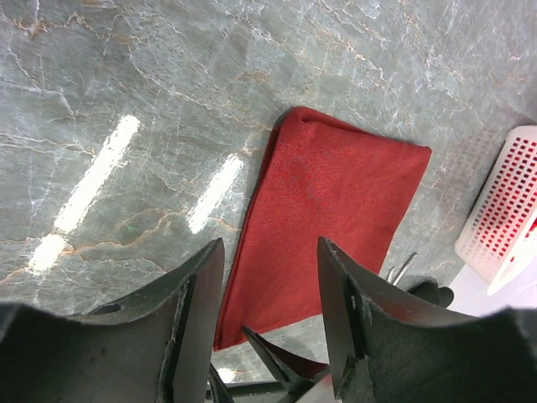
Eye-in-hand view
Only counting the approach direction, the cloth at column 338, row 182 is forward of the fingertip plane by 15 cm.
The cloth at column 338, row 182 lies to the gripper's right.
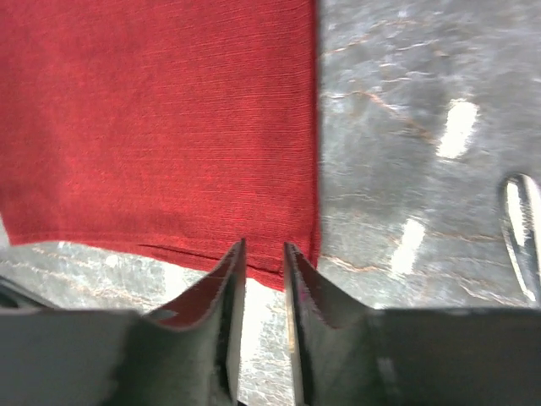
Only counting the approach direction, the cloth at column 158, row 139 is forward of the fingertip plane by 7 cm.
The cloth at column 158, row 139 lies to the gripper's left.
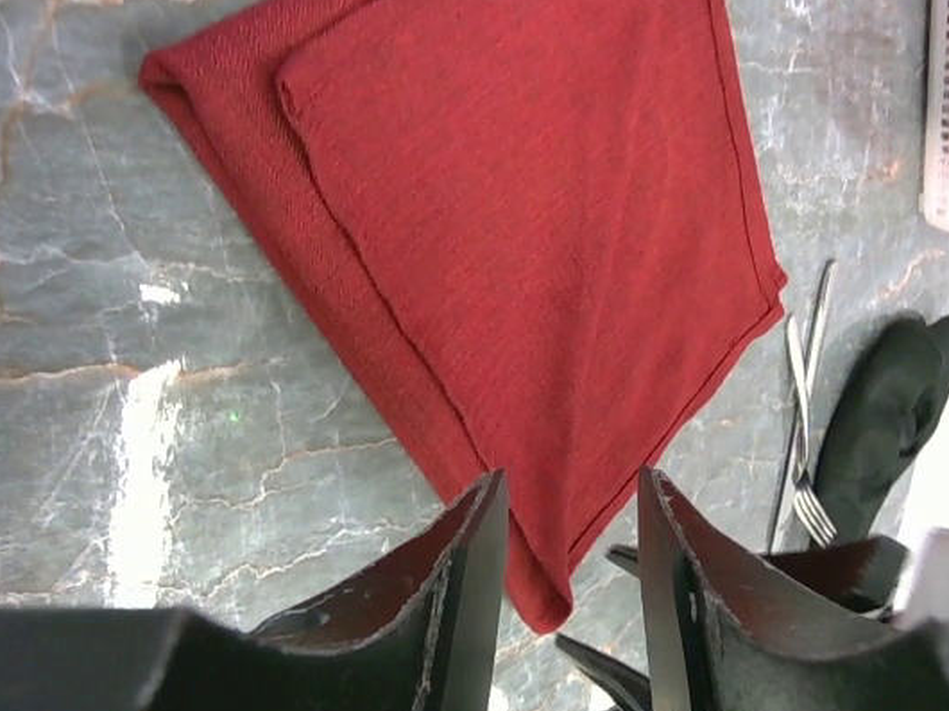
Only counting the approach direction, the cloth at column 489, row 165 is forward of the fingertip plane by 14 cm.
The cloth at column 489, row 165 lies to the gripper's left.
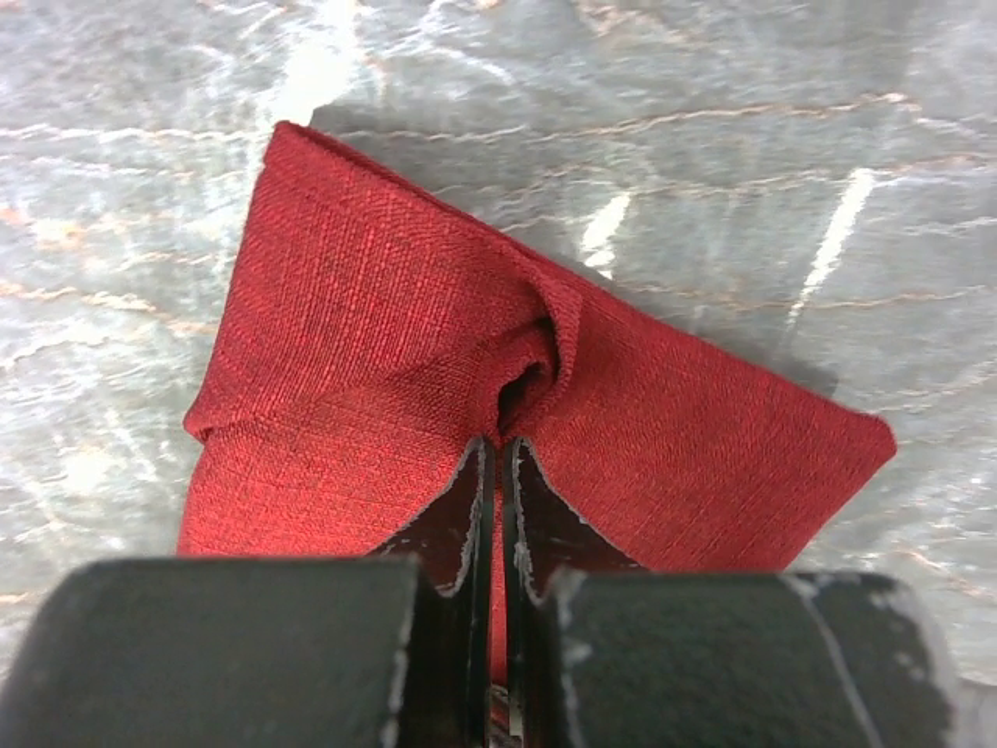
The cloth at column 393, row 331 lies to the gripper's left.
